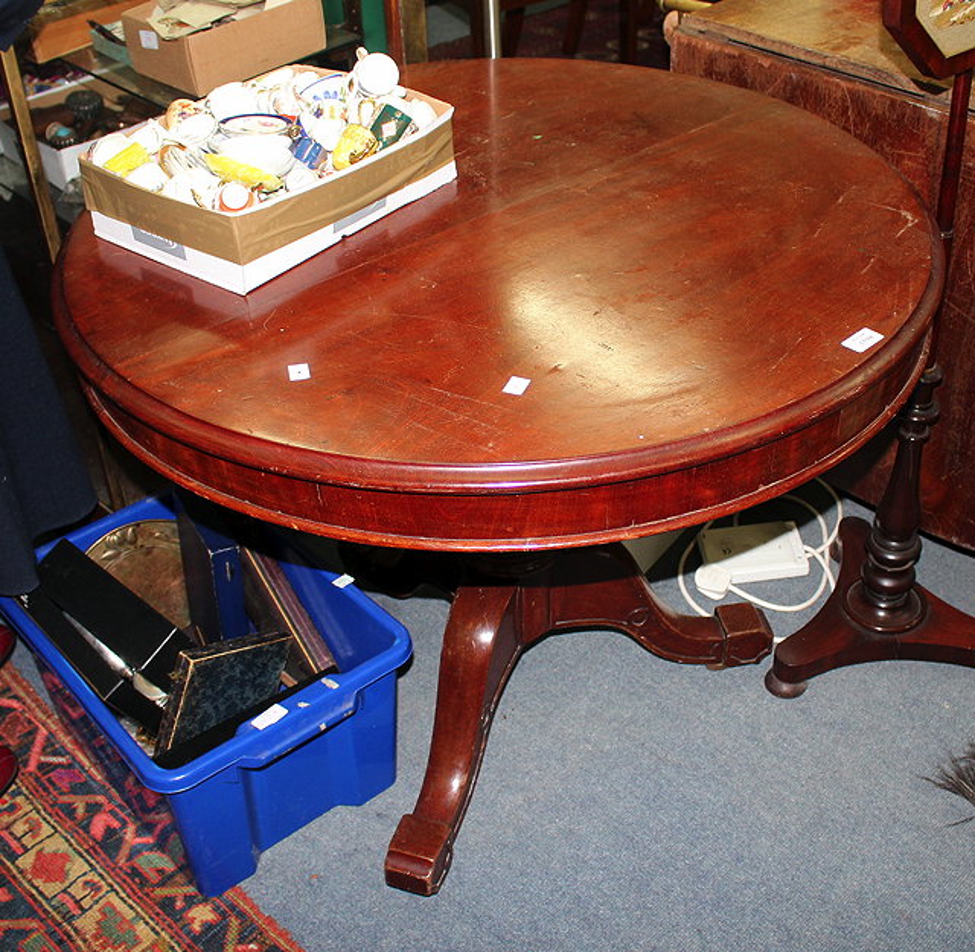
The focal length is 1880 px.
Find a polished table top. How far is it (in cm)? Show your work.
Position in the image: (537, 364)
Edge pixels: (177, 480), (933, 236)
Size in pixels = sqrt((933 - 177)**2 + (480 - 236)**2) = 794 px
Physical size ~ 94.4 cm
Distance from the camera = focal length * physical size / size in pixels = 1880 * 94.4 / 794 = 223.5 cm
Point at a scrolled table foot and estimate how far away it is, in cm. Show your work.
Position in the image: (419, 855)
Edge pixels: (409, 891), (430, 820)
Size in pixels = sqrt((430 - 409)**2 + (891 - 820)**2) = 74 px
Physical size ~ 10.2 cm
Distance from the camera = focal length * physical size / size in pixels = 1880 * 10.2 / 74 = 259.1 cm
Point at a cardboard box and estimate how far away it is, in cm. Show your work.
Position in the image: (270, 221)
Edge pixels: (99, 236), (456, 175)
Size in pixels = sqrt((456 - 99)**2 + (236 - 175)**2) = 362 px
Physical size ~ 44.6 cm
Distance from the camera = focal length * physical size / size in pixels = 1880 * 44.6 / 362 = 231.6 cm
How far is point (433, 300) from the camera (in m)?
2.27
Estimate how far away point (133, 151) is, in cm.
235.4
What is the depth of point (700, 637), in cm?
287.0
